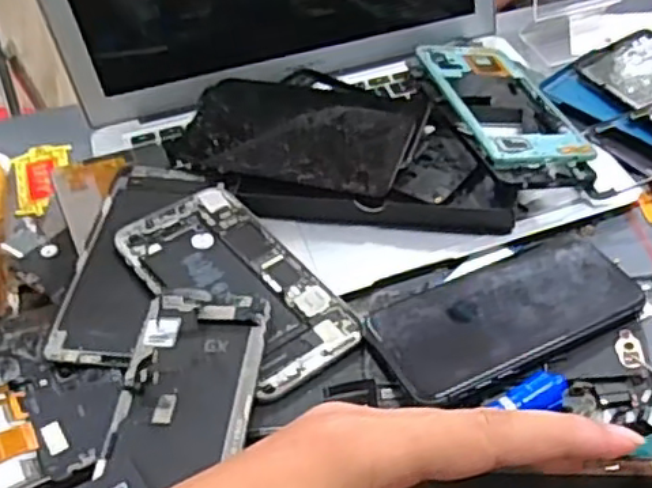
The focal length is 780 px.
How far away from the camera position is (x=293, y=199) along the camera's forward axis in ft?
1.636

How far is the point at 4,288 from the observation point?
1.641 ft

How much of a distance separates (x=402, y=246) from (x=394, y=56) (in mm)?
215

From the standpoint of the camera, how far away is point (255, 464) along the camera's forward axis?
24.7cm

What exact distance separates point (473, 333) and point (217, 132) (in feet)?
0.751

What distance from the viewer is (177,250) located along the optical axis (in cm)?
47.8

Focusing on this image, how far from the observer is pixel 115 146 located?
58.9 centimetres

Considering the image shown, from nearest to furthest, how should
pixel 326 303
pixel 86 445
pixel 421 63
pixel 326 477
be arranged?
1. pixel 326 477
2. pixel 86 445
3. pixel 326 303
4. pixel 421 63

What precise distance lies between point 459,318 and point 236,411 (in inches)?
4.92

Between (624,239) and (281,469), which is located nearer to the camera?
(281,469)

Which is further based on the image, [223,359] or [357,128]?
[357,128]

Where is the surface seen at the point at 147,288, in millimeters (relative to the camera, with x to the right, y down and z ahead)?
(-96, 26, 459)

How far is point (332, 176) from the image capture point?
495 millimetres

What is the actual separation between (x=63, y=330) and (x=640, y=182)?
1.170 feet

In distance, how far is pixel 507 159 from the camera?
1.574ft

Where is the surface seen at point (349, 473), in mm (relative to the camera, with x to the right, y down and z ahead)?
(7, 71, 240)

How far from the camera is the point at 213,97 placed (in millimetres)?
555

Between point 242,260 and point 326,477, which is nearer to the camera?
point 326,477

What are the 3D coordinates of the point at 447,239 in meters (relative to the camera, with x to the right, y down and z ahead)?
(0.075, -0.003, 0.478)

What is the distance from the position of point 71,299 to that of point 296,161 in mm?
154

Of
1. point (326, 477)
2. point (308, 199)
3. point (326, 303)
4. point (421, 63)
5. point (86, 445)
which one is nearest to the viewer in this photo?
point (326, 477)

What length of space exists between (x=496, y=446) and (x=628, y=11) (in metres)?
0.562

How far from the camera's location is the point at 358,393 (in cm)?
38.8
